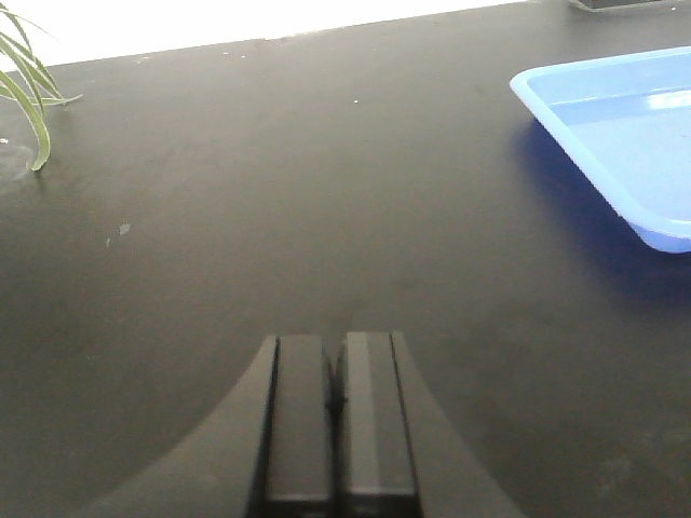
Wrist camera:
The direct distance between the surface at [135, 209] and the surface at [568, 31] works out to 53.2cm.
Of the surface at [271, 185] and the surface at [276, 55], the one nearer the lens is the surface at [271, 185].
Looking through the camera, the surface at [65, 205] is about 44.8cm away.
